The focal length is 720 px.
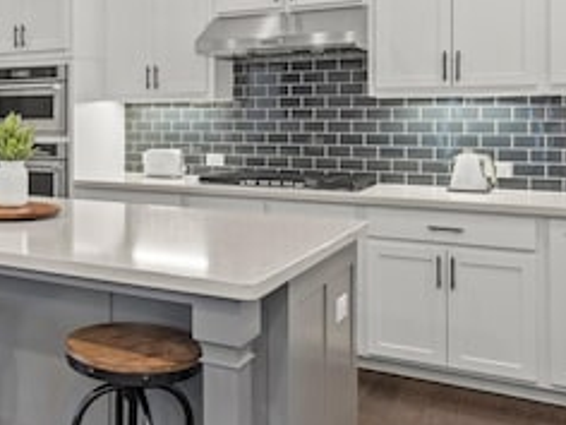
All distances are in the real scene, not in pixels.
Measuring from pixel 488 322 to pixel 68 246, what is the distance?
231 centimetres

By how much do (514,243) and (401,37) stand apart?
1.19 metres

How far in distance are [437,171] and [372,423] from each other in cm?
155

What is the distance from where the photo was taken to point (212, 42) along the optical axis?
425cm

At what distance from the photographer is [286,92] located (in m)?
4.60

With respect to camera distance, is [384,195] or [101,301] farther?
[384,195]

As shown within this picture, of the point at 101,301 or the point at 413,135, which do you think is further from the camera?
the point at 413,135

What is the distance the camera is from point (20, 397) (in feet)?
8.23

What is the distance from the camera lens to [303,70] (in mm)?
4544

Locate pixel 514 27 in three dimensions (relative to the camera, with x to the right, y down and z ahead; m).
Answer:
(1.11, -0.94, 3.84)

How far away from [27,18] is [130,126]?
1057 mm

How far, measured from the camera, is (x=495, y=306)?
148 inches

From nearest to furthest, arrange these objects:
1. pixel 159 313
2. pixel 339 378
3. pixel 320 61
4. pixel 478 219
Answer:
pixel 159 313 → pixel 339 378 → pixel 478 219 → pixel 320 61

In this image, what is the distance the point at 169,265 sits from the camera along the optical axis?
6.26 ft

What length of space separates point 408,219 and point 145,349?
2.08 m

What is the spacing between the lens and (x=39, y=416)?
8.16ft

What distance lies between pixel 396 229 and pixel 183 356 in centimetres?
205

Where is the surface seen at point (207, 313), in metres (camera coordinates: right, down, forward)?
(-0.20, 0.25, 1.87)

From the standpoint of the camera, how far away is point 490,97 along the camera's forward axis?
4.09 metres

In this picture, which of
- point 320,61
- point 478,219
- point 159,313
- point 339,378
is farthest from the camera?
point 320,61

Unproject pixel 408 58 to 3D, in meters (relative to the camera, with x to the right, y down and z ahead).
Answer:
(0.65, -0.84, 4.03)

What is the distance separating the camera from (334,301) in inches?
102

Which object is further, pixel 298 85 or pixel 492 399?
pixel 298 85
